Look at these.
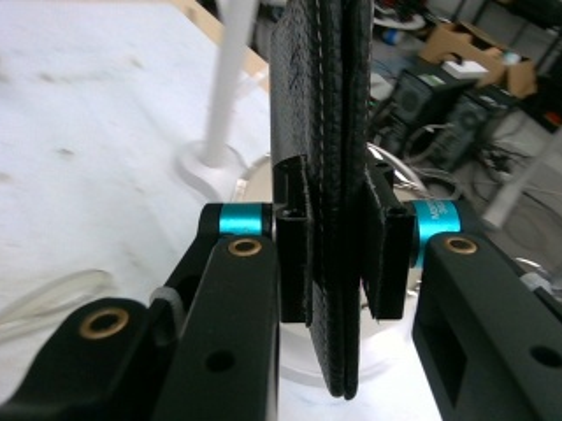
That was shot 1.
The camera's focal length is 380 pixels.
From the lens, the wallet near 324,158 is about 0.091 meters away.
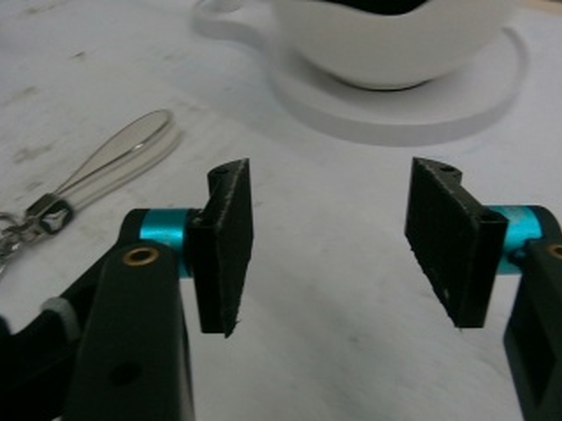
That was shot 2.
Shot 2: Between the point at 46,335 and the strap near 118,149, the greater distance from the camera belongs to the strap near 118,149.
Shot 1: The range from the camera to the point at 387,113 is 1.581 meters.
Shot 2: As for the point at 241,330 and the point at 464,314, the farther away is the point at 241,330.
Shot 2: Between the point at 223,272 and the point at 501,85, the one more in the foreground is the point at 223,272.
